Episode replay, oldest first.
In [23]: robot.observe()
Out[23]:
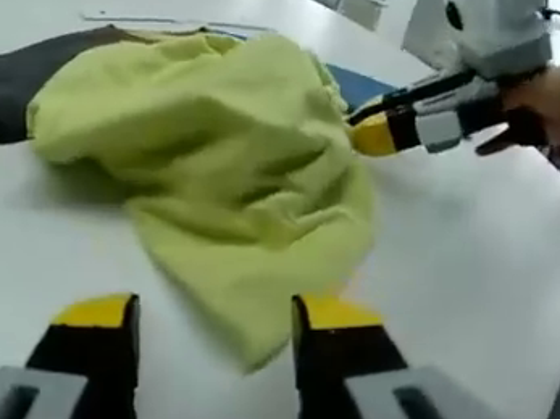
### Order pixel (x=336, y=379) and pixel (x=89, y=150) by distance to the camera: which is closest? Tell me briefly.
Looks like pixel (x=336, y=379).

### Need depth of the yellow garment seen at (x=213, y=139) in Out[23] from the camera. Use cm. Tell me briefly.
16.2 centimetres from the camera.

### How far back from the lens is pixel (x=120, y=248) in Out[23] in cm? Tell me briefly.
Depth: 14.1 centimetres.

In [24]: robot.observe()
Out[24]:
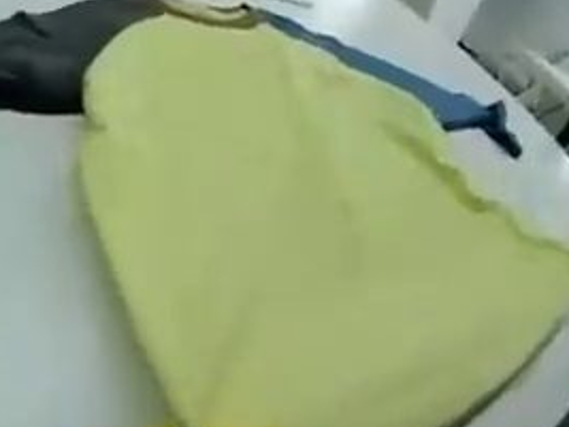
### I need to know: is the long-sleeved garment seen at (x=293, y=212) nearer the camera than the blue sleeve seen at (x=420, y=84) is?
Yes.

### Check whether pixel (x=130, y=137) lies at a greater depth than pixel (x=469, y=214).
No.

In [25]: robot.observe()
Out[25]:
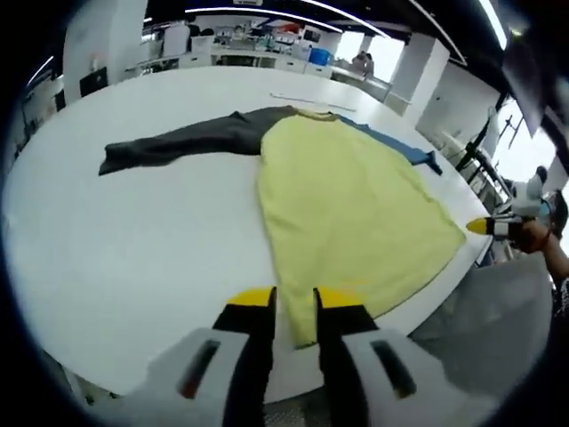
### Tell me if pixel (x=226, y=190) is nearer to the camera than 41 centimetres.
Yes.

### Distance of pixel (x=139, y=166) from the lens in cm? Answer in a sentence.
It's 19.3 centimetres away.

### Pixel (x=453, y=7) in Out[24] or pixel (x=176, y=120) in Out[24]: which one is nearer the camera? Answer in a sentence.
It looks like pixel (x=176, y=120) in Out[24] is nearer.

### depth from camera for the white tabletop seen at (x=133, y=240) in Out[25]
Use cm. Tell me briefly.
Close to 13.5 centimetres.

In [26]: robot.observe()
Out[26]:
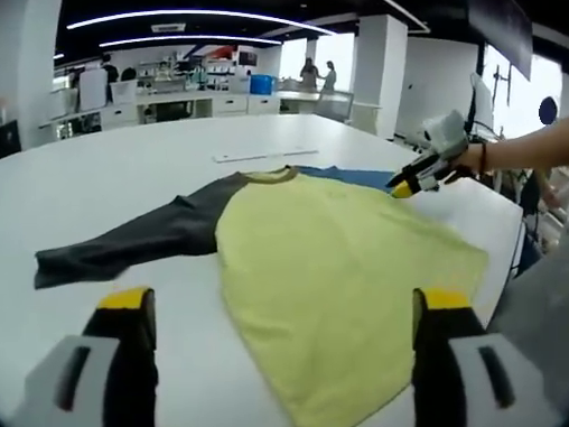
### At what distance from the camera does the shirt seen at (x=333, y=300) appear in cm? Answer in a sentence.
Its depth is about 23.2 centimetres.

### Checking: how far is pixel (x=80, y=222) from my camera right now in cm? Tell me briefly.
Close to 27.7 centimetres.

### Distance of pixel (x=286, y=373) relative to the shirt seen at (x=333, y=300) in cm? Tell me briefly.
Looks like 9.6 centimetres.

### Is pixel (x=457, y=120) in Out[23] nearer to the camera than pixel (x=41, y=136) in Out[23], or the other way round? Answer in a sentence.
Pixel (x=41, y=136) in Out[23] is closest.

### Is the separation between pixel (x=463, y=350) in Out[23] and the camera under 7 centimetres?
No.

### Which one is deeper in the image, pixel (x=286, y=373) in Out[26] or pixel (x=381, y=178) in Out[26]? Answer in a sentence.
Pixel (x=381, y=178) in Out[26] is further away.

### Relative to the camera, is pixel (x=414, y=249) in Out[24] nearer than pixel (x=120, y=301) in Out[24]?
No.

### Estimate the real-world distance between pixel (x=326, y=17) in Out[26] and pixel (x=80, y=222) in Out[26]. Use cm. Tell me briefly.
Around 615.9 centimetres.

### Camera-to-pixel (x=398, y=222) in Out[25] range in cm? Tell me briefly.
24.1 centimetres.

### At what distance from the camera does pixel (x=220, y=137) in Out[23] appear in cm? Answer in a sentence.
It's about 16.2 centimetres away.

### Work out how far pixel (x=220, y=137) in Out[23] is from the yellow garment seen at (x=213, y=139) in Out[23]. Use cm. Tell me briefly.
Roughly 0.3 centimetres.

